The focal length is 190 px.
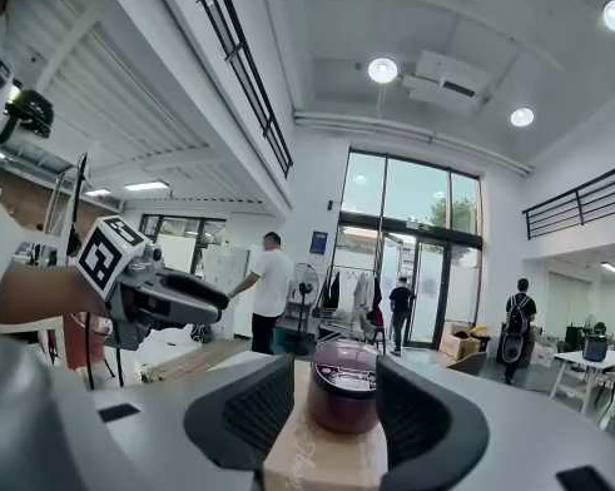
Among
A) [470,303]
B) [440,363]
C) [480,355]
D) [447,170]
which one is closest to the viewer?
[480,355]

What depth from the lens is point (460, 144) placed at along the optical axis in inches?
130.47

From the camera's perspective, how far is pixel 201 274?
4.41m

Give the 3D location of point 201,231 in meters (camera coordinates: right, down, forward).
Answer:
(-2.713, -0.401, 4.637)

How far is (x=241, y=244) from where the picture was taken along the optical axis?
159.92 inches

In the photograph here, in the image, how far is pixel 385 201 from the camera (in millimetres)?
3992

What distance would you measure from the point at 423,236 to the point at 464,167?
89.81 inches

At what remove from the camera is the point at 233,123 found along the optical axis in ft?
5.86

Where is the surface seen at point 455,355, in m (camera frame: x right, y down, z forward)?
(2.644, 1.969, 2.430)

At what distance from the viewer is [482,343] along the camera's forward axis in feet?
7.97

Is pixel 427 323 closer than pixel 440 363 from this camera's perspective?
No

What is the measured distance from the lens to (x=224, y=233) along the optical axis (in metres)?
4.25

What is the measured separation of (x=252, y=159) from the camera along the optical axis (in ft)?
7.66

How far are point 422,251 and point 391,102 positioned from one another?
3.68 meters

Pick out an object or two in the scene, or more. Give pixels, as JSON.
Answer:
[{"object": "rice cooker", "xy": [346, 387]}]

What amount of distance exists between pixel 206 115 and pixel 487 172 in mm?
5748

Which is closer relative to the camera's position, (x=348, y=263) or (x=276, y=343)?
(x=276, y=343)

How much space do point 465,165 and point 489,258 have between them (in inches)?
94.37
